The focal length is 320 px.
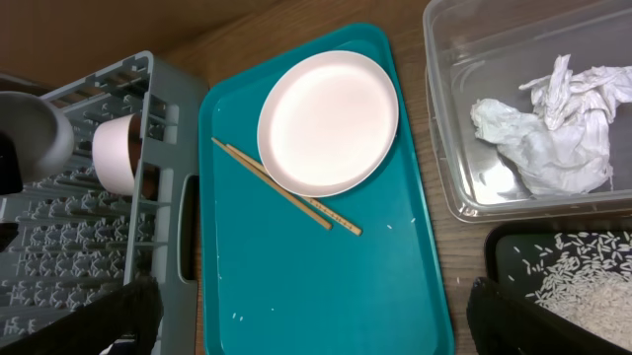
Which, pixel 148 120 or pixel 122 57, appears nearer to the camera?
pixel 148 120

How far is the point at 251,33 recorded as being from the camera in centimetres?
51.1

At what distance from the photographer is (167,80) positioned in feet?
1.522

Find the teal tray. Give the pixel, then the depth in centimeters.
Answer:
(297,297), 38.0 centimeters

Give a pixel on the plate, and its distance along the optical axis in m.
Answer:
(328, 122), 0.406 m

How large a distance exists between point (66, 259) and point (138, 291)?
611mm

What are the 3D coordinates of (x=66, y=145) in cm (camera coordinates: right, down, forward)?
(-31.3, -3.9, 40.4)

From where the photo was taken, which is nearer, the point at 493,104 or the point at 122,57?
the point at 493,104

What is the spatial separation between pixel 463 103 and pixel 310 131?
7.13 inches

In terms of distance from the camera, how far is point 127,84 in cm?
52.0

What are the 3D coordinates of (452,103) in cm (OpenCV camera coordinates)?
(15.0, -7.8, 34.2)

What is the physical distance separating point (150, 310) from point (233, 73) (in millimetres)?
474

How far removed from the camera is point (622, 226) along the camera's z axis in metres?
0.262

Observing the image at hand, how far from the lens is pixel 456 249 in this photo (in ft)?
1.039

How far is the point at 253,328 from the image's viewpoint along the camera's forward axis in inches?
15.68

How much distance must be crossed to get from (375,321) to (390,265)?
2.38 inches

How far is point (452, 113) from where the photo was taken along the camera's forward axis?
13.35 inches

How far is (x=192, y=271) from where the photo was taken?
45.9 centimetres

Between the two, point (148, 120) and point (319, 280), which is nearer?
point (319, 280)

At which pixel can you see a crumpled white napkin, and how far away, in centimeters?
[553, 129], 26.8 centimeters
